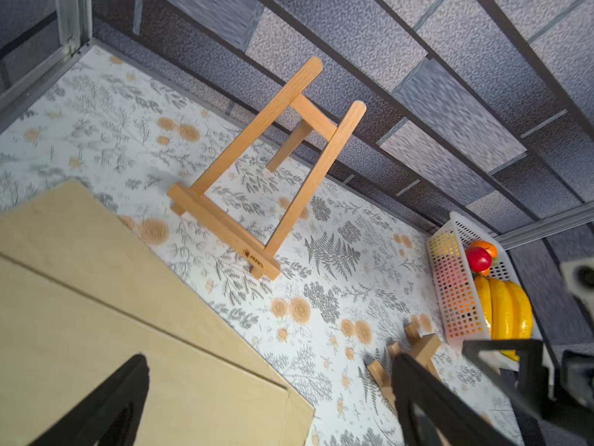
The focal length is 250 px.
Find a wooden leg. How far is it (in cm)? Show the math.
Position in the image: (304, 76)
Edge pixels: (194, 192), (320, 60)
Size in pixels = √((320 - 194)² + (192 - 60)²) = 182 px
Real size ≈ 22.4 cm
Depth = focal length · real size / size in pixels = 250 · 22.4 / 182 = 30.8 cm
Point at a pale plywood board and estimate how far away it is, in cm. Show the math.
Position in the image: (62, 234)
Edge pixels: (19, 206), (292, 387)
Size in pixels = √((292 - 19)² + (387 - 206)²) = 328 px
Real size ≈ 40.1 cm
Depth = focal length · real size / size in pixels = 250 · 40.1 / 328 = 30.6 cm
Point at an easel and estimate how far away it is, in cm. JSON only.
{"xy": [191, 200], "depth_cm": 34.6}
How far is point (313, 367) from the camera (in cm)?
39.0
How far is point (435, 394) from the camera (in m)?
0.068
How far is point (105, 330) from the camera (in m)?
0.275
